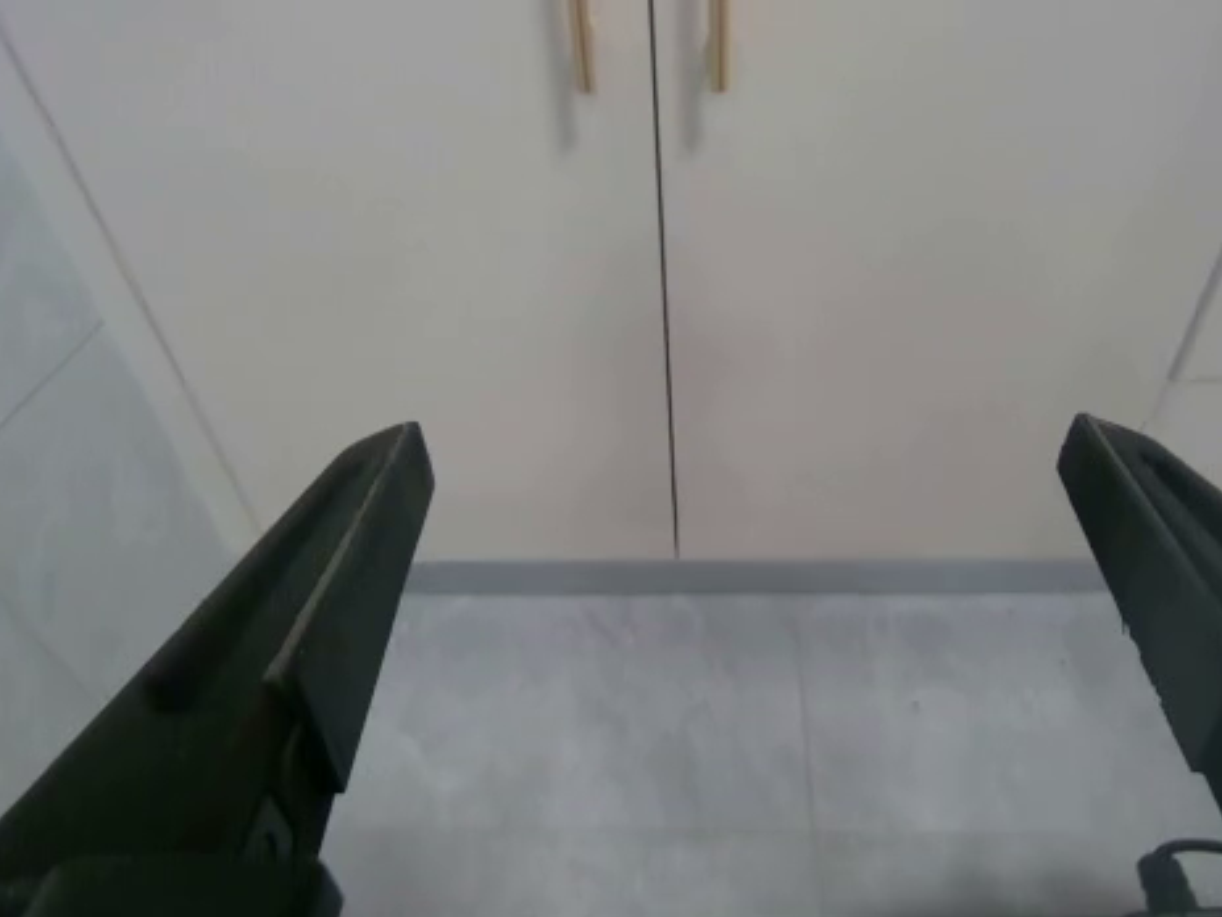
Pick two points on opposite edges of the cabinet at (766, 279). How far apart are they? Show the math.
Actual size ≈ 81.3 cm
Endpoints: (132, 279), (1207, 279)
Apparent size = 1207 - 132 = 1075 px
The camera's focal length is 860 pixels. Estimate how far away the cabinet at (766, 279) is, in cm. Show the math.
Depth = focal length * actual size / apparent size = 860 * 81.3 / 1075 = 65.0 cm
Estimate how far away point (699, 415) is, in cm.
73.1
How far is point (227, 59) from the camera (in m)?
0.531
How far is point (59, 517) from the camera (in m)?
0.629
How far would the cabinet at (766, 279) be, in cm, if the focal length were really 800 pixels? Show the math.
Depth = focal length * actual size / apparent size = 800 * 81.3 / 1075 = 60.5 cm
